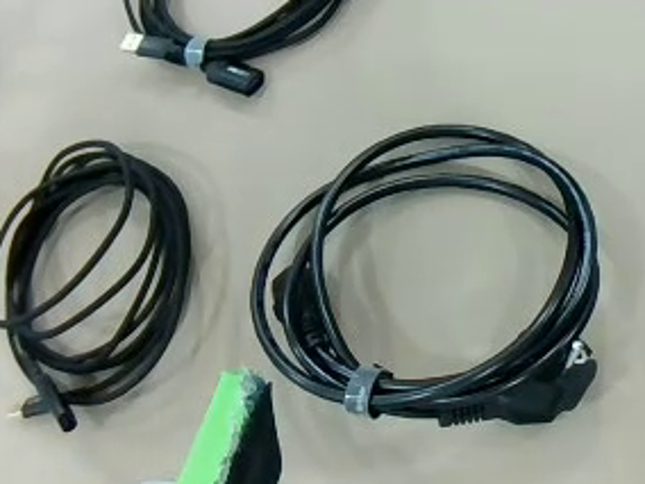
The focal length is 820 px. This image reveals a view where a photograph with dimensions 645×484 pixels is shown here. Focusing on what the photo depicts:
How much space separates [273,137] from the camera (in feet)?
1.464

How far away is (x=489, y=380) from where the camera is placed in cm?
31.7

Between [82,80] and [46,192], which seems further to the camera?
[82,80]

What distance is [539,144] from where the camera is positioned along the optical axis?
1.276ft

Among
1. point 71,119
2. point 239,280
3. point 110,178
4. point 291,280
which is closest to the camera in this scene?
point 291,280

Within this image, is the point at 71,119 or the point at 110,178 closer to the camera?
the point at 110,178

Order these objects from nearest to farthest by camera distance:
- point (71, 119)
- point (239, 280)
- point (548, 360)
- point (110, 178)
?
point (548, 360) → point (239, 280) → point (110, 178) → point (71, 119)

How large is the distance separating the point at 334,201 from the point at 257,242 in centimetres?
5.9

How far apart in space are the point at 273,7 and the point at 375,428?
252 millimetres

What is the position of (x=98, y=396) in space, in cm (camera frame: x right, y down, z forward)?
(-12.3, 8.3, 42.7)

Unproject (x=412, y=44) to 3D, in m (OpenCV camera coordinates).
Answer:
(0.047, -0.107, 0.433)

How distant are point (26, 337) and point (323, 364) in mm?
197

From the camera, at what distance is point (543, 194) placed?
0.381 meters

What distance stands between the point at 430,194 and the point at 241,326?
4.63 inches

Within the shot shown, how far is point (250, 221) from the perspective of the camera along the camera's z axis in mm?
435

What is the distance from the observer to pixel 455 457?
360 millimetres

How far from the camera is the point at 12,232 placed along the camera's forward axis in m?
0.499

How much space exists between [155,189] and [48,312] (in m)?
0.105

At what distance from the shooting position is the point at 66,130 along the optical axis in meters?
0.507

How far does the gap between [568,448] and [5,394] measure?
0.325 metres

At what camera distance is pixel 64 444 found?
1.443 ft

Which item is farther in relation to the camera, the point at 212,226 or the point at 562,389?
the point at 212,226

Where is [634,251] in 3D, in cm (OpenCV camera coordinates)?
(14.3, 0.5, 35.6)
